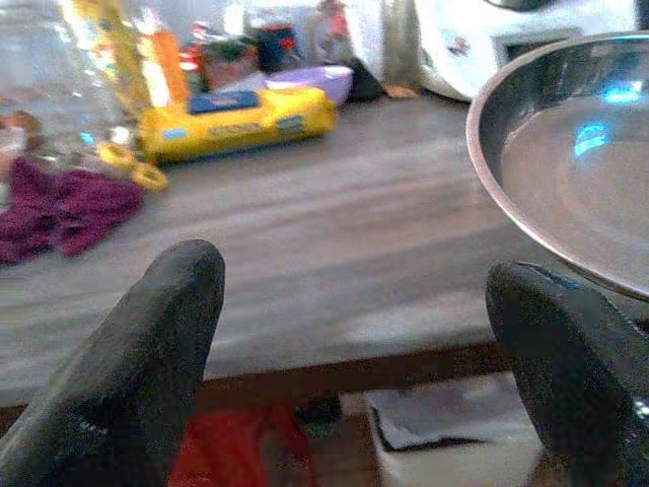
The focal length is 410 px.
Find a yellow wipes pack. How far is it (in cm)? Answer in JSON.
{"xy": [215, 122], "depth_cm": 48.1}
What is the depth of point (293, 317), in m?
0.237
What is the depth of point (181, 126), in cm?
47.6
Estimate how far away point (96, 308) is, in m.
0.271
